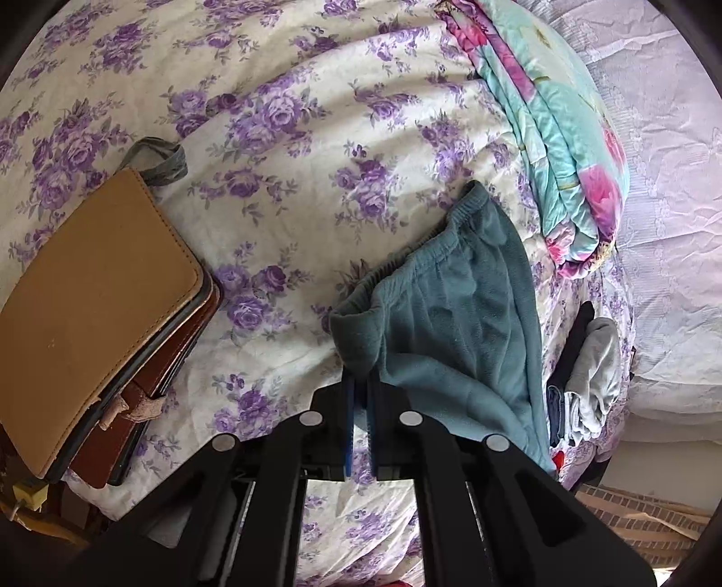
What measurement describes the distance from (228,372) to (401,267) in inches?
4.88

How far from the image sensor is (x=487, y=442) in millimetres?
66

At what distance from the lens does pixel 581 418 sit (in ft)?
1.159

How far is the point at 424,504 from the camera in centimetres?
5.0

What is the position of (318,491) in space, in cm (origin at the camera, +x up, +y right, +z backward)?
(-14.1, -3.0, -16.5)

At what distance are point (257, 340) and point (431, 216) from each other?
0.151m

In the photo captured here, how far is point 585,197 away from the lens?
250 millimetres

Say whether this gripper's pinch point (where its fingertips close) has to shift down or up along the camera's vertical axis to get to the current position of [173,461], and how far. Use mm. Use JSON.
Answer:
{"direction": "down", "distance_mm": 62}

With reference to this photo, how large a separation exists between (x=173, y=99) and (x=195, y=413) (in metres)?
0.183

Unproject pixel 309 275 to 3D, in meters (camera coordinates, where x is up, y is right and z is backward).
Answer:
(0.012, -0.028, -0.156)

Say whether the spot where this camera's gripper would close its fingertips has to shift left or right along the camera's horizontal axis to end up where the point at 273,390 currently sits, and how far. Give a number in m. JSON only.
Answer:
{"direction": "left", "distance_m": 0.050}

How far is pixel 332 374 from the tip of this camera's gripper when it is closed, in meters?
0.045

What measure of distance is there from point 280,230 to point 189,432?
0.420ft

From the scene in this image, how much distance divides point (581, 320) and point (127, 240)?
0.656m

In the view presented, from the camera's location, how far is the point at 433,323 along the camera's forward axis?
0.197m

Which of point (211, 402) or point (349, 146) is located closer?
point (211, 402)

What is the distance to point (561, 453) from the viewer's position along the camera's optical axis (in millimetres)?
483

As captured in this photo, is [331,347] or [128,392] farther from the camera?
[331,347]

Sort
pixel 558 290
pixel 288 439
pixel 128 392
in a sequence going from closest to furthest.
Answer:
pixel 288 439, pixel 128 392, pixel 558 290

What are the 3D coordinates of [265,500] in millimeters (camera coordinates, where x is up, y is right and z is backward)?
(-45, -21, -47)

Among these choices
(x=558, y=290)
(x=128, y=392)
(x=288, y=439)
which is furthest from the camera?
(x=558, y=290)

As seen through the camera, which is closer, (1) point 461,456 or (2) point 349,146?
(1) point 461,456

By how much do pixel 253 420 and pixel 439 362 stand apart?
131mm

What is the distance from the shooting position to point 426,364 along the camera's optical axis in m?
0.181

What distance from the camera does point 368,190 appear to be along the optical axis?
6.66 inches

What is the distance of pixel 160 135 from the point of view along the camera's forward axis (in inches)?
4.10

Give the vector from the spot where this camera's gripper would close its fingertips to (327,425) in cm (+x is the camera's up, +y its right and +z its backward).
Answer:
(-0.5, -0.9, 5.1)
